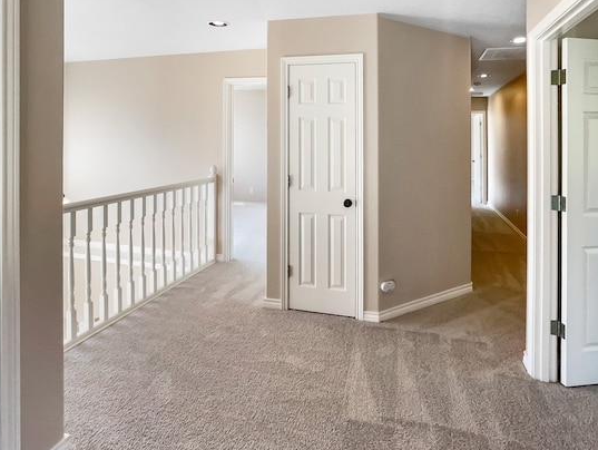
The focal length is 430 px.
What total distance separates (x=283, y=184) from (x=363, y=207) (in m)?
0.68

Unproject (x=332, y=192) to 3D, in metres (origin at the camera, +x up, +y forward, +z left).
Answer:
(0.27, 3.45, -0.27)

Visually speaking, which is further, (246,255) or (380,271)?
(246,255)

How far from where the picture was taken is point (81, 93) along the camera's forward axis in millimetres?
5270

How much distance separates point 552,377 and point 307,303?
1.75 metres

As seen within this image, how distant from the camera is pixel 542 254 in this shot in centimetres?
248

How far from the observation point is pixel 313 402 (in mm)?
2219

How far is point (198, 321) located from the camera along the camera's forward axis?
328 cm

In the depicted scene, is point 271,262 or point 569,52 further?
point 271,262

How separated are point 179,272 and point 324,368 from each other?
2330 millimetres

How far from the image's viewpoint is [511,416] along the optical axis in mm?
2135

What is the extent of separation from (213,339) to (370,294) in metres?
1.26

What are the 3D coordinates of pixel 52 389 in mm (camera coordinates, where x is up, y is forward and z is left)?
(-663, 1726, 995)

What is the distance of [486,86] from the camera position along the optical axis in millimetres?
7715

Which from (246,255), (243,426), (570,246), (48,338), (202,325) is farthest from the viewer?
(246,255)

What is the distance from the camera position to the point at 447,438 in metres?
1.95

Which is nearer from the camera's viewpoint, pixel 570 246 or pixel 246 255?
pixel 570 246

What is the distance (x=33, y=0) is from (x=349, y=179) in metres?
2.38

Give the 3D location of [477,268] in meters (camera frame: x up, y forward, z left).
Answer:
(-0.50, 4.96, -2.03)

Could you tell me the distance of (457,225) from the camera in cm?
399

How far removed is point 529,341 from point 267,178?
2.19 m

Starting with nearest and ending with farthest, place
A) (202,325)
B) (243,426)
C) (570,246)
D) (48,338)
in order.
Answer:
(48,338) → (243,426) → (570,246) → (202,325)

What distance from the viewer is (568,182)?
238 cm
